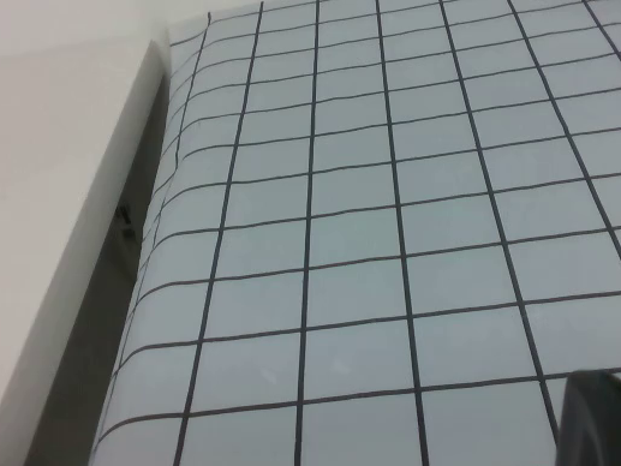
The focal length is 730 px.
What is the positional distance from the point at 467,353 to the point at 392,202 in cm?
10.8

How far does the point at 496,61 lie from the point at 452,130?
0.267ft

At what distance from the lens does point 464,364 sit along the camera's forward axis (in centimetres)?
28.8

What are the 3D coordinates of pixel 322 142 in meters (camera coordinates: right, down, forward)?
(0.007, -0.054, 0.432)

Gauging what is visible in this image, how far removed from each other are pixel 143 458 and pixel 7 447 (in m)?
0.080

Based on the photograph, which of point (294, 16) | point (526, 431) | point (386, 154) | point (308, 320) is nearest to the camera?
point (526, 431)

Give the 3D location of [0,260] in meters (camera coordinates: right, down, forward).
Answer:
(-0.167, 0.015, 0.405)

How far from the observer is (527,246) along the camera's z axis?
1.088 ft

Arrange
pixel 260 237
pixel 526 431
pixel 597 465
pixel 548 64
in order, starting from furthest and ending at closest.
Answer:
pixel 548 64 → pixel 260 237 → pixel 526 431 → pixel 597 465

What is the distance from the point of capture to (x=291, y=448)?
10.78 inches

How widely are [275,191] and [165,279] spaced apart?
7.9 centimetres

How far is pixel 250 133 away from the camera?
45.4 cm

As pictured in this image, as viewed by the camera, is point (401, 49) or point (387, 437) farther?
point (401, 49)

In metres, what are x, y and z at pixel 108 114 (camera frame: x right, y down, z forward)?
(-0.139, -0.082, 0.515)

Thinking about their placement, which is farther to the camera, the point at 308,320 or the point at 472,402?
the point at 308,320

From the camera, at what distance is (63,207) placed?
0.436 m

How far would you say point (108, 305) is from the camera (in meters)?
0.484

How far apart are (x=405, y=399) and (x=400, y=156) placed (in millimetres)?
165

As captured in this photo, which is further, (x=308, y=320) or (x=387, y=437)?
(x=308, y=320)

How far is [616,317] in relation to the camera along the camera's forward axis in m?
0.290

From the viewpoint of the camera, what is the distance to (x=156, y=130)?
1.934ft

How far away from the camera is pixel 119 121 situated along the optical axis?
511 mm

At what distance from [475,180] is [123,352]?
193mm
